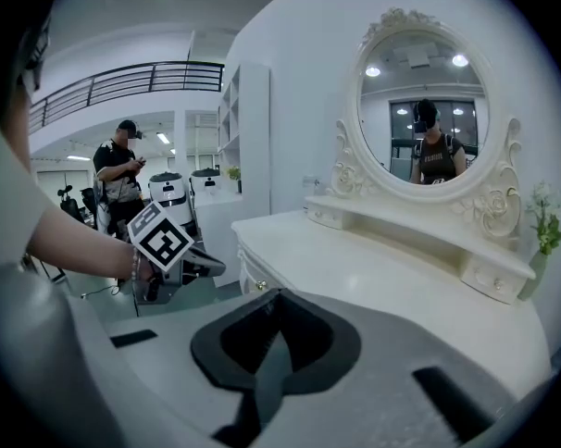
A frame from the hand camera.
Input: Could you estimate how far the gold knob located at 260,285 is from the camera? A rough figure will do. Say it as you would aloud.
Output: Thirty-eight centimetres
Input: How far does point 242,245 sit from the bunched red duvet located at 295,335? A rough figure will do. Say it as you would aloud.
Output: Not in view
